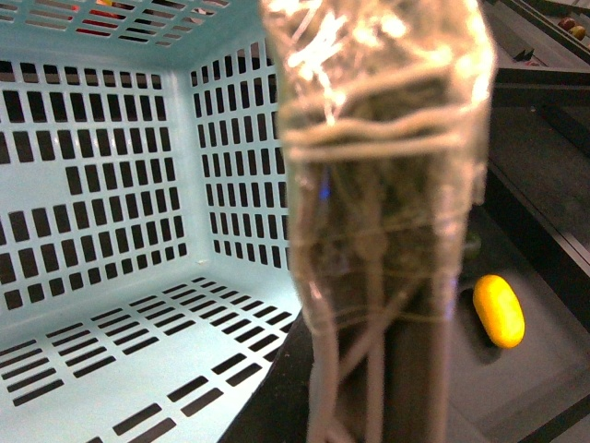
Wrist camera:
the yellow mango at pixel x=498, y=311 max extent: 128 millimetres
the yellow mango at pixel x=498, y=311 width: 73 millimetres
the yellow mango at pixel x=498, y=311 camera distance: 626 millimetres
